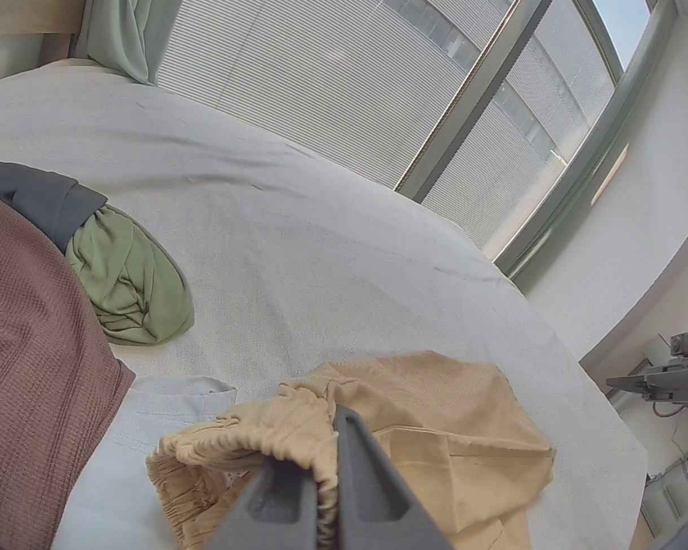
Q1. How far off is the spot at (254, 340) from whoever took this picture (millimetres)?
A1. 269 millimetres

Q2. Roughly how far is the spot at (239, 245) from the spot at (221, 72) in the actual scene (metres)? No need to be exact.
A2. 0.97 metres

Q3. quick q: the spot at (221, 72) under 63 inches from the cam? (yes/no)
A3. yes

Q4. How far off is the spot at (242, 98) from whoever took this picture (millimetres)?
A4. 1002 millimetres

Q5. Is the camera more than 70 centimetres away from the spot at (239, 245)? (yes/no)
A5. no

